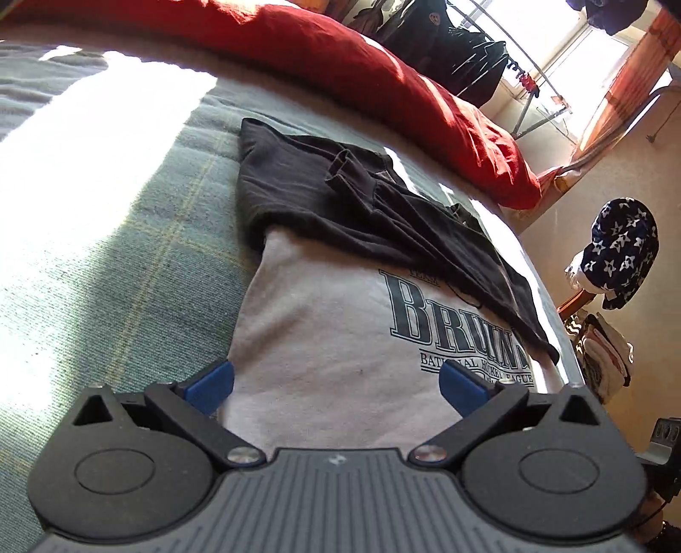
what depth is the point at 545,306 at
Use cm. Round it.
54 centimetres
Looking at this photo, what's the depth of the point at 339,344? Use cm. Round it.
20 centimetres
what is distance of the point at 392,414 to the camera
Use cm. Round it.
19 centimetres
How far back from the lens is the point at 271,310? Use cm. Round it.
18 centimetres
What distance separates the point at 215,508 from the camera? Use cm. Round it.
4 centimetres
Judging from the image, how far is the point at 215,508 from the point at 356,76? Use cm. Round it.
64 centimetres
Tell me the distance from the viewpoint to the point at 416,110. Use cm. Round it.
58 centimetres
